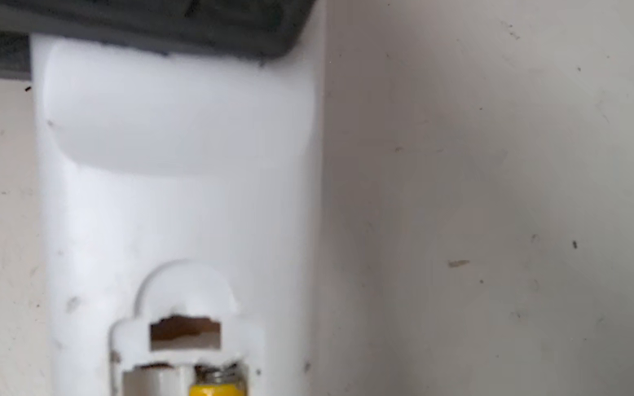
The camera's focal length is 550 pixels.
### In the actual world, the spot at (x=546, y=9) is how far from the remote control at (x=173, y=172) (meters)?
Around 0.241 meters, point to point.

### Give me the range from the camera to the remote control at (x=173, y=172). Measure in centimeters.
Approximately 8.7 centimeters.

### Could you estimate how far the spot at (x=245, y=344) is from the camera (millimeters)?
Roughly 88 millimeters from the viewpoint.

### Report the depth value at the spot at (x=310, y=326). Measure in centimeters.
About 9.3 centimeters from the camera.

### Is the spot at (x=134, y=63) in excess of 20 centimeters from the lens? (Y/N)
N

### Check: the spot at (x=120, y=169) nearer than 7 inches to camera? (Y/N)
Y

